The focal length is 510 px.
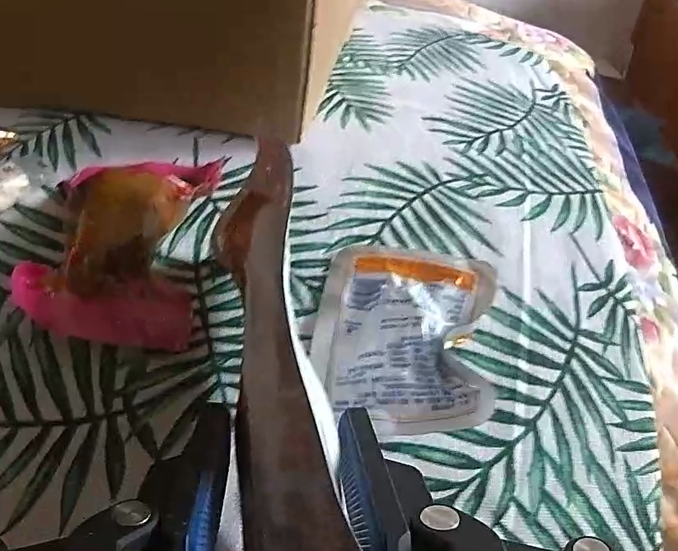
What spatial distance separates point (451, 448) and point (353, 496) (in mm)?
87

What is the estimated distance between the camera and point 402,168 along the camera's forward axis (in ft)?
0.859

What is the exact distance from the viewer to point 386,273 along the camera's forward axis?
0.210 meters

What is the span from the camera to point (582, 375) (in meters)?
0.190

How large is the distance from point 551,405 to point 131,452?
15.2cm

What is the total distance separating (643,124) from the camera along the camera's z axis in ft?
4.904

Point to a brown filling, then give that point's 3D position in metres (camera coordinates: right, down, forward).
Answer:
[115,253], at (-0.077, -0.008, 0.164)

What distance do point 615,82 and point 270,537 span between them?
85.57 inches

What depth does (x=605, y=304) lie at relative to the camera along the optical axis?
0.218m

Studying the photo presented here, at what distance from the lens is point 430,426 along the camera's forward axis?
0.168 meters

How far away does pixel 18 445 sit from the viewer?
5.39 inches

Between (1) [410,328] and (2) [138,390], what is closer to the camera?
(2) [138,390]

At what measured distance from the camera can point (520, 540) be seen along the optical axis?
143 millimetres

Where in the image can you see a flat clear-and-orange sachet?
(404,335)

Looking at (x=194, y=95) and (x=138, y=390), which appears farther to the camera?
(x=194, y=95)

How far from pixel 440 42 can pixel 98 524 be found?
0.415 meters

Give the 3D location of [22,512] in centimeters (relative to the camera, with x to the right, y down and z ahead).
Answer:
(-9.7, 7.5, 12.3)

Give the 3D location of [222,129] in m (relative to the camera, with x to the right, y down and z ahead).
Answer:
(-0.061, -0.079, 0.259)

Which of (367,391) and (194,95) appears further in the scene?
(194,95)
